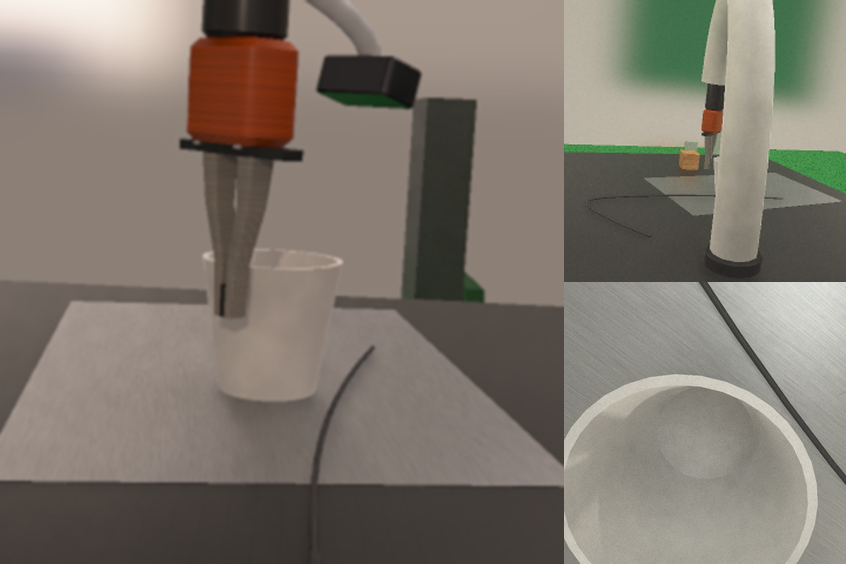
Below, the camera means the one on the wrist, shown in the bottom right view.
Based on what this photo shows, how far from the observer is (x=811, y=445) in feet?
0.566

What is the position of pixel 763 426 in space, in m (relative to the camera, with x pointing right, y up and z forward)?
(0.025, -0.002, 0.134)

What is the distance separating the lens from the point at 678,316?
16.1cm

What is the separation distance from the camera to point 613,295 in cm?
16.1

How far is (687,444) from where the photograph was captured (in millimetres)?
174

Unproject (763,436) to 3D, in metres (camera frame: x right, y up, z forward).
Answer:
(0.027, -0.006, 0.148)

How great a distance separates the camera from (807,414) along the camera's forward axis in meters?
0.168

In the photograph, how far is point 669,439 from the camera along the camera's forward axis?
0.174 metres

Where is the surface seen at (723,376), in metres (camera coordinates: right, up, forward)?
(0.010, 0.024, 0.167)

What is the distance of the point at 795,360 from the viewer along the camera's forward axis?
0.530 ft

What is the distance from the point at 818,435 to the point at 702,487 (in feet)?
0.222

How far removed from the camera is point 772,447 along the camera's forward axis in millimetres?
132

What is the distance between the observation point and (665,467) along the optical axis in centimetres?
17.3

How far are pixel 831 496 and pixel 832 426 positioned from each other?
0.135 ft
